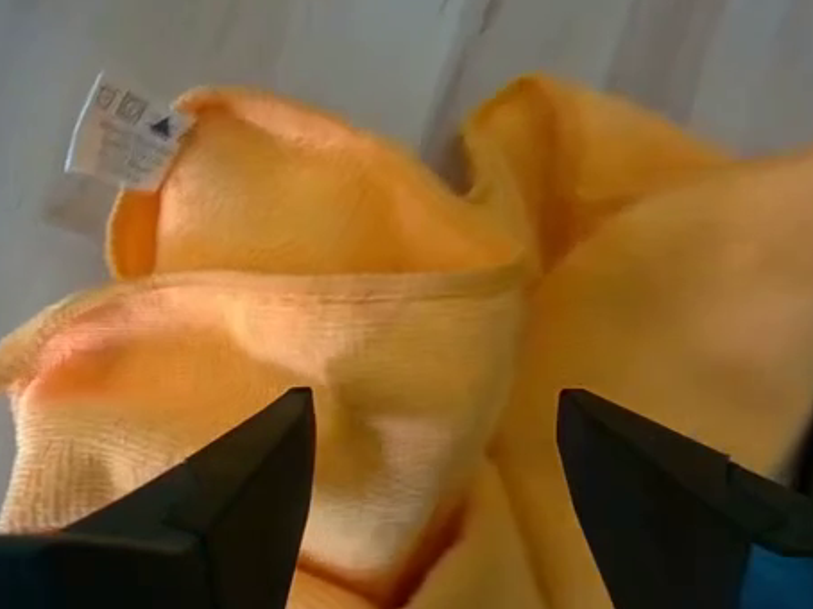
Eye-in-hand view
| the small white care label seen at (128, 128) distance to camera (cm) | 12 |
| the small white care label seen at (128, 128) side-to-side offset (cm; use signs: + is right) | -6 |
| distance from fingertips to the orange towel seen at (658, 273) (cm) | 6 |
